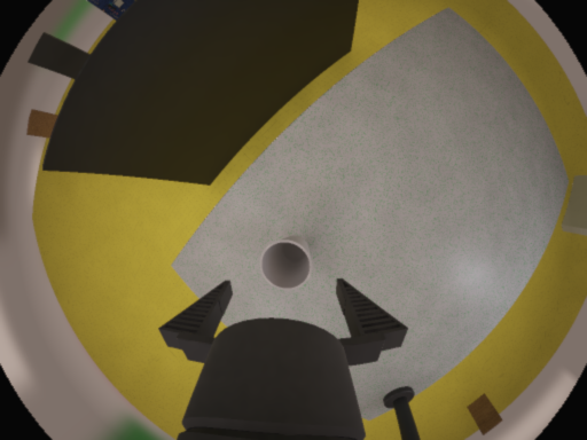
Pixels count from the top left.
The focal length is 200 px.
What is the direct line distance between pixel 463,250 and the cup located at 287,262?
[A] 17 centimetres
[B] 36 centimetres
B
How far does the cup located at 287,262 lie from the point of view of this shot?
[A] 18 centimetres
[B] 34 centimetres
B
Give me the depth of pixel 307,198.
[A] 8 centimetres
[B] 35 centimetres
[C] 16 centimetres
B
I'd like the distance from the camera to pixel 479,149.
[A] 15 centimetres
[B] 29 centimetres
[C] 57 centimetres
B
